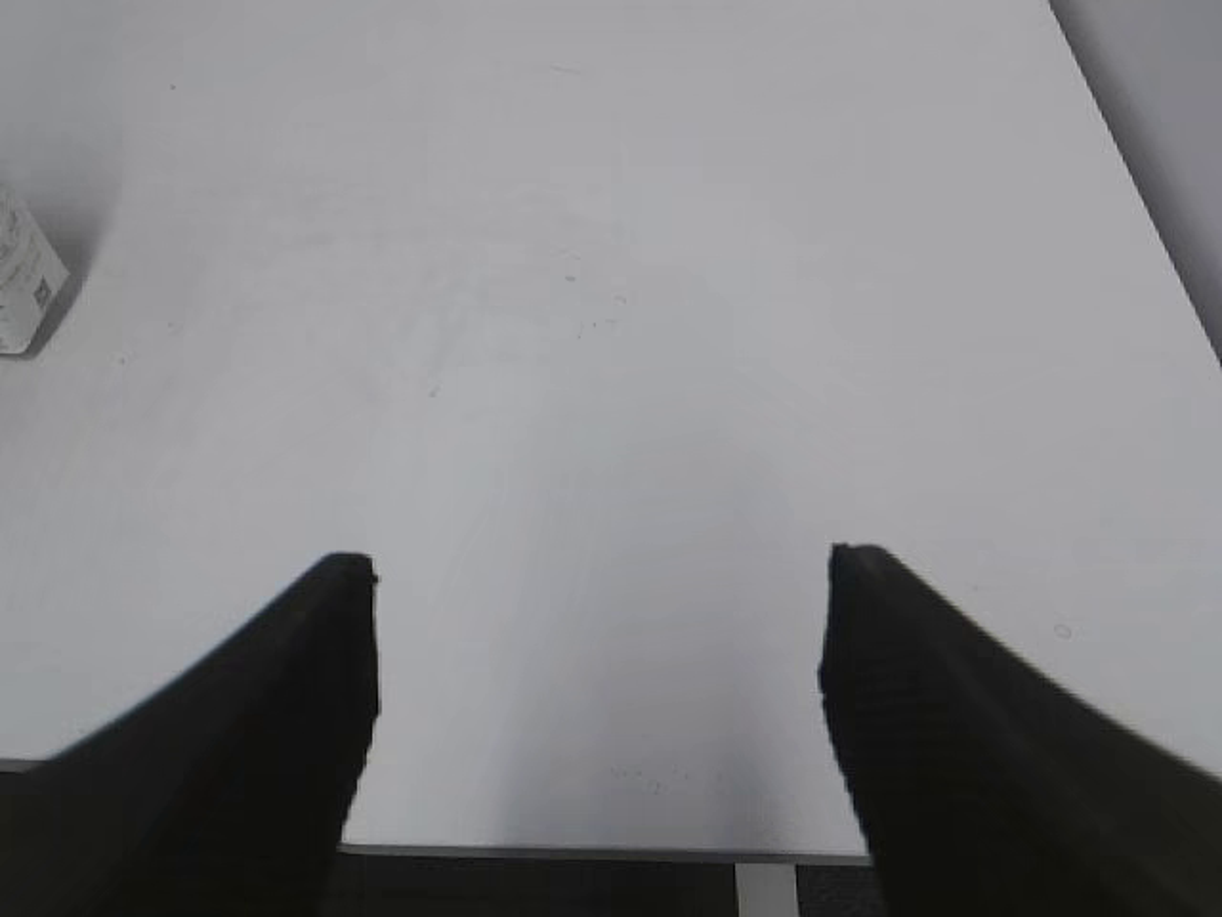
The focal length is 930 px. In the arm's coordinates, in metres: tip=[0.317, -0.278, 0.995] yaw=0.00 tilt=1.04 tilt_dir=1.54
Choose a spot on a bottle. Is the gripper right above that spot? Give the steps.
Bottle: pixel (25, 287)
Going straight down, the gripper lands at: (561, 908)
Offset right in the picture ≈ -0.241 m
Offset up in the picture ≈ 0.245 m
Picture right, in the arm's axes = (cos(yaw), sin(yaw)) = (cos(0.00), sin(0.00)) = (1.000, 0.000)
Picture up, in the arm's axes = (-sin(yaw), cos(yaw)) = (0.000, 1.000)
Move = offset right × picture right + offset up × picture up = -0.241 × (1.000, 0.000) + 0.245 × (0.000, 1.000) = (-0.241, 0.245) m
Goal = tip + move = (0.317, -0.278) + (-0.241, 0.245) = (0.076, -0.033) m
Length of the move = √((-0.241)² + 0.245²) = 0.344 m
Lined up (within 0.02 m)? 0.344 ≥ 0.02, so no
